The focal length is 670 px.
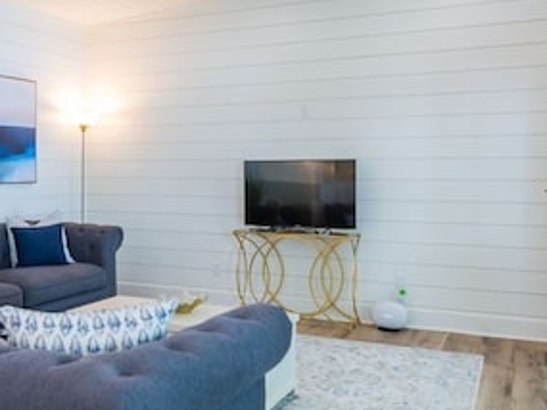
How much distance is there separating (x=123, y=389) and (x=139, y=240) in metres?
5.12

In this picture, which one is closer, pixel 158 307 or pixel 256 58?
pixel 158 307

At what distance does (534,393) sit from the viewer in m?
3.92

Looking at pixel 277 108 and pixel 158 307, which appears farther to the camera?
pixel 277 108

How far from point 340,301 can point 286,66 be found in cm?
205

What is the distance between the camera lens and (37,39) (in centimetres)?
592

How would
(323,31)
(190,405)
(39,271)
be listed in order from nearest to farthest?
(190,405), (39,271), (323,31)

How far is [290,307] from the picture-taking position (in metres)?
5.87

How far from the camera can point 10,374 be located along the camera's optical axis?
1.47 m

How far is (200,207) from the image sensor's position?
6.16m

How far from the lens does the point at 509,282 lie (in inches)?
205

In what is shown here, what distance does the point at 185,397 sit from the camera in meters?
1.55

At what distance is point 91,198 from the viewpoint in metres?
6.56

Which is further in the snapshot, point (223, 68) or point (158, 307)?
point (223, 68)

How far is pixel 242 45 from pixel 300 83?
65 centimetres

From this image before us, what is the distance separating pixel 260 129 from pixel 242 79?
475mm

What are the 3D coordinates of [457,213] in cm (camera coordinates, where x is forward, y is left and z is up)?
(532, -138, -7)

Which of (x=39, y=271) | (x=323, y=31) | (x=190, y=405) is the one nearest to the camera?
(x=190, y=405)

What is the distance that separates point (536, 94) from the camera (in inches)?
201

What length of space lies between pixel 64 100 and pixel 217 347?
505 cm

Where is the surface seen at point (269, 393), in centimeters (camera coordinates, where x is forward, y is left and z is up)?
(335, 3, -95)

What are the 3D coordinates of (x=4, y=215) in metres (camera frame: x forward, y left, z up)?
(5.54, 2.31, -0.09)

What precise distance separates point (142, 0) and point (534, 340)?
421 cm
